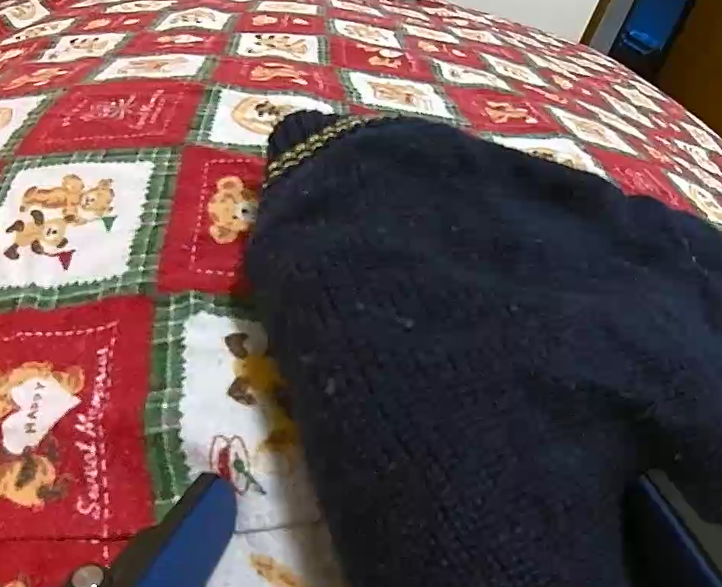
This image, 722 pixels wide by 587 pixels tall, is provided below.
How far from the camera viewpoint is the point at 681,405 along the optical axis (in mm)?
100

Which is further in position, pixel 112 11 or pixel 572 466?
pixel 112 11

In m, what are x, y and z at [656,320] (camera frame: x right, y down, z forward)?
(0.089, 0.006, 0.120)

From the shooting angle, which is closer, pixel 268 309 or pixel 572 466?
pixel 572 466

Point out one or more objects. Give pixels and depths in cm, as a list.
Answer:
- navy knit sweater [479,319]: 11.1 cm

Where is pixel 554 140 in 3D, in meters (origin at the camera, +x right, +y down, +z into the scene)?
(0.151, -0.127, 0.338)

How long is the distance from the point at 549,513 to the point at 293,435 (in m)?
0.073

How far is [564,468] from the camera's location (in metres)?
0.090

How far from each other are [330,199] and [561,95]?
473mm

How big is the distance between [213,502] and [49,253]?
0.124 m

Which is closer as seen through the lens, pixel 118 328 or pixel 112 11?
pixel 118 328

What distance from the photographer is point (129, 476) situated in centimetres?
10.7

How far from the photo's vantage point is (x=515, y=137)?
332mm

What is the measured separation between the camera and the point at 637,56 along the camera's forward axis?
3336 millimetres

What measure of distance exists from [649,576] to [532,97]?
0.447m

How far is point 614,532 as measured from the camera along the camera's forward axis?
0.085 metres

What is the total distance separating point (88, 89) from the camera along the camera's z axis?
24.4cm

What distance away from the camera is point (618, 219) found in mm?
157
